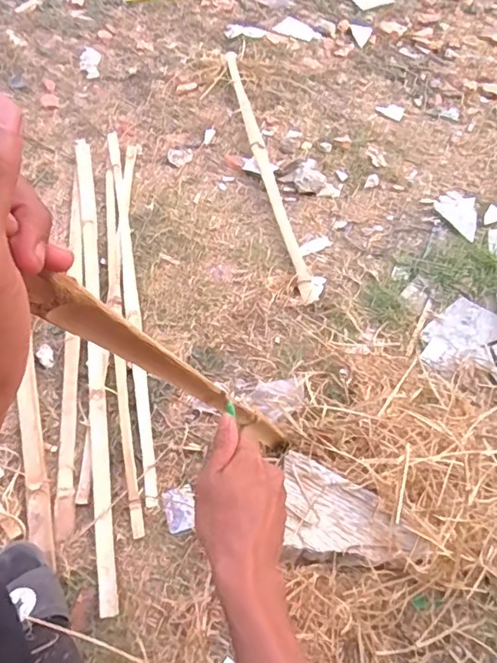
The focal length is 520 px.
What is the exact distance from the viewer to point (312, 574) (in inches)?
25.75

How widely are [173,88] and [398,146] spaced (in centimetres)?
56.6

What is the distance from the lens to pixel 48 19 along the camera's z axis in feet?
4.619

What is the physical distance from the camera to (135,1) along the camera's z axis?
148.0 cm

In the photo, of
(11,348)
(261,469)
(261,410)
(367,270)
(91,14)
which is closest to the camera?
(11,348)

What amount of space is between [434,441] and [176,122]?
91.9 cm

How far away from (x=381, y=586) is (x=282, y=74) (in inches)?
46.31

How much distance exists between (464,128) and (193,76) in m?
0.672

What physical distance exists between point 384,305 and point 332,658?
1.815 ft

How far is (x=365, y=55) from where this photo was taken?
4.500 ft

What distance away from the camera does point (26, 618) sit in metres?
0.602

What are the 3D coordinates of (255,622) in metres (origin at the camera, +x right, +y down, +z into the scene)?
(0.005, 0.189, 0.337)

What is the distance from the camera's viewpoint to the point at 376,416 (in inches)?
29.58

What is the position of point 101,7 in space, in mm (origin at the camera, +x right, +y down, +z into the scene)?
(-411, -904, 1449)

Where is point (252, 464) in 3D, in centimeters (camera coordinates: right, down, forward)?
(0.3, 10.8, 42.0)

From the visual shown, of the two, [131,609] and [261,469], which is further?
[131,609]

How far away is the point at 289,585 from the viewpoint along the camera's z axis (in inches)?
25.61

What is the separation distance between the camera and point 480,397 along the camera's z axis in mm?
821

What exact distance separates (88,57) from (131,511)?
116.6cm

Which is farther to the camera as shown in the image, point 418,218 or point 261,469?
point 418,218

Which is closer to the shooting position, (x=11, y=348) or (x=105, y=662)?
(x=11, y=348)

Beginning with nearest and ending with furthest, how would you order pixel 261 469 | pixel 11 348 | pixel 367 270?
pixel 11 348 → pixel 261 469 → pixel 367 270

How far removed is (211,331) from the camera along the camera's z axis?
90.8 centimetres
